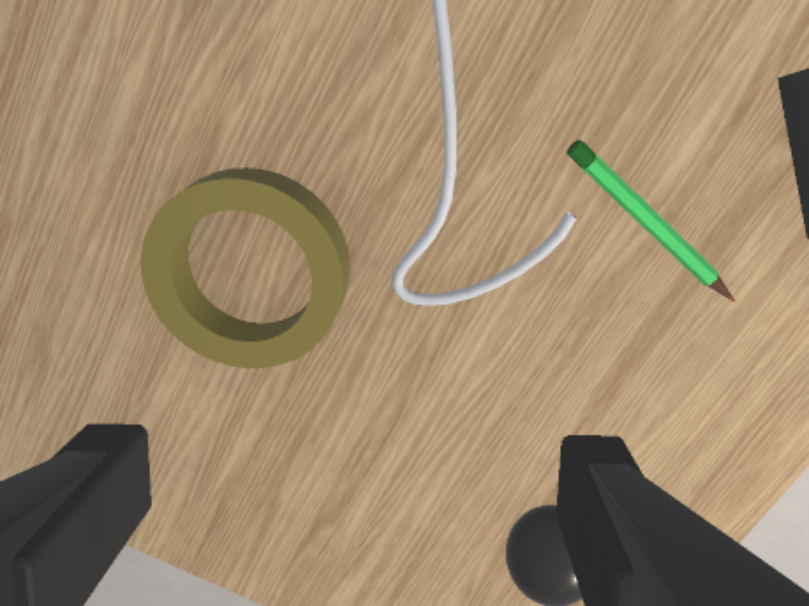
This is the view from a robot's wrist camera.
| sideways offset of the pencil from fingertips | 12.6 cm to the right |
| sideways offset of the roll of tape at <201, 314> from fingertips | 11.5 cm to the left |
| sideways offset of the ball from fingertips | 7.6 cm to the right |
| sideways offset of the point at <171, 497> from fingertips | 15.5 cm to the left |
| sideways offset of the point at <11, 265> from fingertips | 22.9 cm to the left |
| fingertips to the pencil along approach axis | 26.6 cm |
